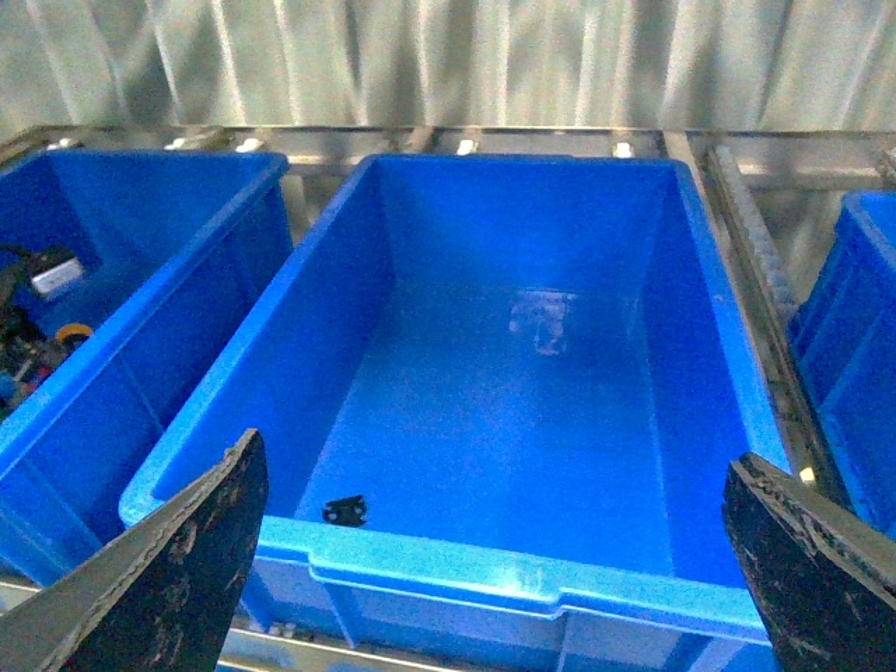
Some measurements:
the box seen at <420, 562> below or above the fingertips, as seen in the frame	Below
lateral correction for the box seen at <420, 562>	Left 2 centimeters
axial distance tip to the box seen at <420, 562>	10 centimeters
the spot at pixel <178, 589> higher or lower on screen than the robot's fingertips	Lower
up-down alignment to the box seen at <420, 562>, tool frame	Down 15 centimeters
